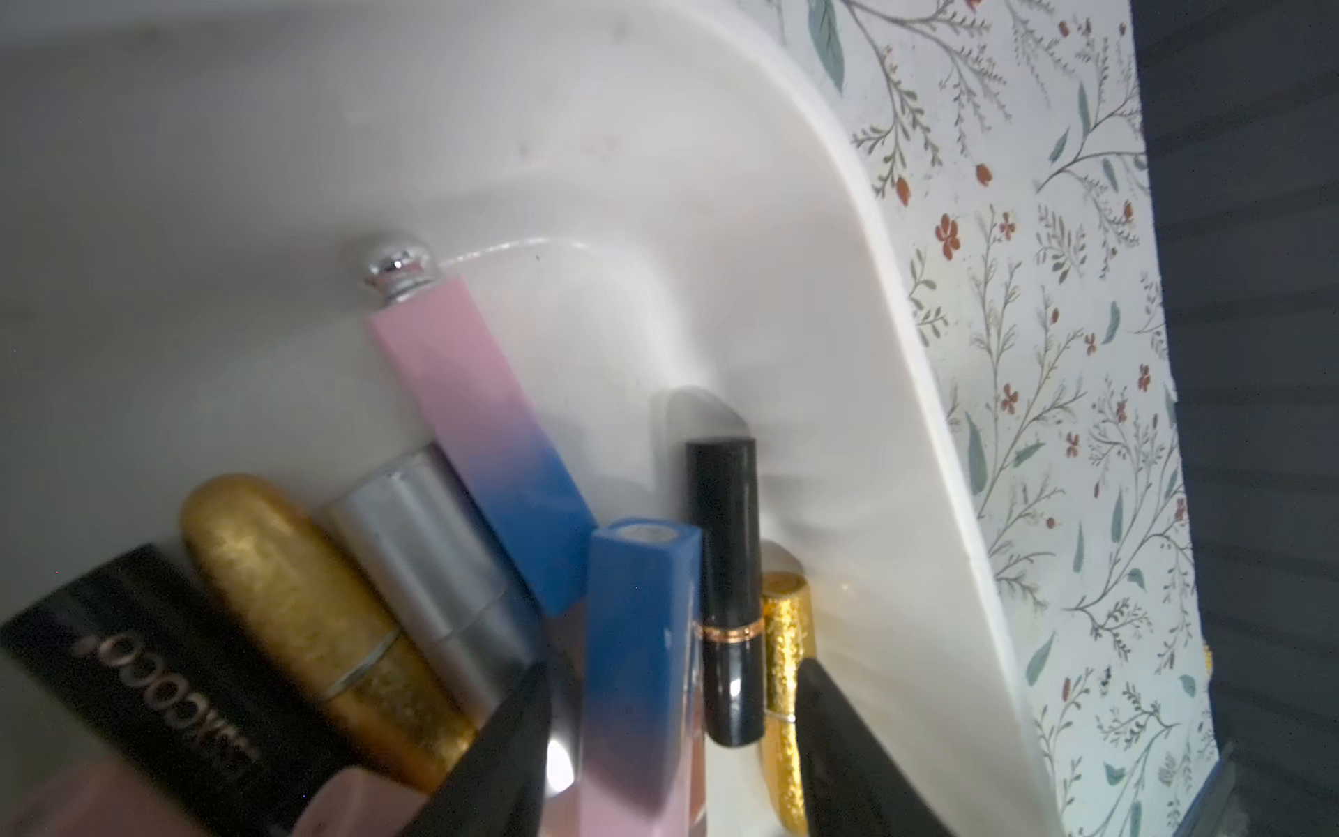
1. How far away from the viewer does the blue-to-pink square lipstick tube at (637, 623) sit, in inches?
Somewhere near 3.4 in.
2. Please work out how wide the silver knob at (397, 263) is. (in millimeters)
12 mm, roughly.
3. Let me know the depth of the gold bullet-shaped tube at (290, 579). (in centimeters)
Around 8.1 cm.
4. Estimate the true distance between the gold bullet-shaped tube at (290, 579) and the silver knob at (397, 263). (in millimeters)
Approximately 55 mm.
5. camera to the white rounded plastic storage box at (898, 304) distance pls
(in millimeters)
I'd say 83 mm.
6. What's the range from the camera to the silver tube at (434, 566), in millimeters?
That's 89 mm.
